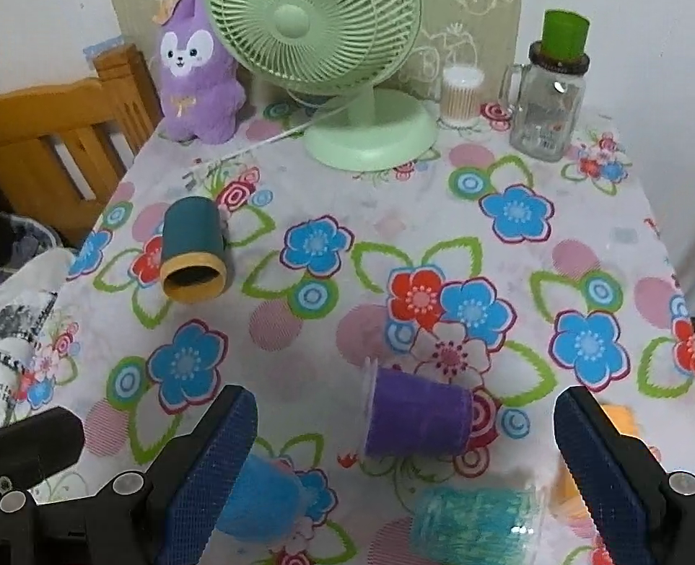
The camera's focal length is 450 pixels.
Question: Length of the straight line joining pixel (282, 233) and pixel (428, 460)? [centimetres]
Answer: 27.9

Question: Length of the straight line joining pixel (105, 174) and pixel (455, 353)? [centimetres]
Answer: 74.6

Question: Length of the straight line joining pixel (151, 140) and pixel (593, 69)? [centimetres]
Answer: 68.0

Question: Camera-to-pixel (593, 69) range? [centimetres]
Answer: 52.0

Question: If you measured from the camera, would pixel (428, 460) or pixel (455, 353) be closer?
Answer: pixel (428, 460)

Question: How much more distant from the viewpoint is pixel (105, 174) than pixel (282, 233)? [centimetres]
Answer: 28.8

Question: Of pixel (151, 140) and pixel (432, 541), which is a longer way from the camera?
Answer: pixel (151, 140)

